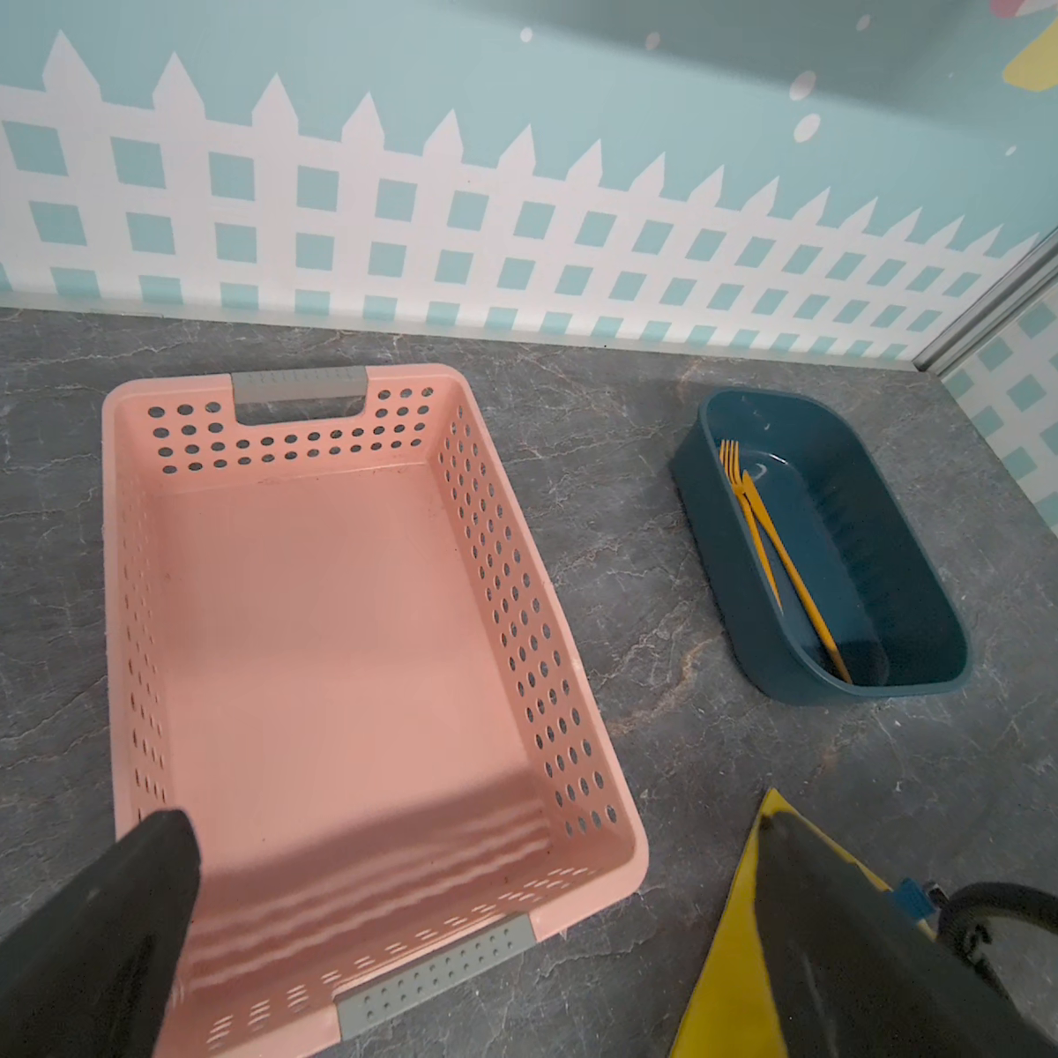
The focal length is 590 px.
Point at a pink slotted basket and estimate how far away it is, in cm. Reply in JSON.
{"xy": [127, 548], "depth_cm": 29.2}
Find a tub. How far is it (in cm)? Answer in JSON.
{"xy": [898, 548], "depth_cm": 46.9}
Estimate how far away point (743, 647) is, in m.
0.425
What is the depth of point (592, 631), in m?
0.419
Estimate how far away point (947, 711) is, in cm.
46.7
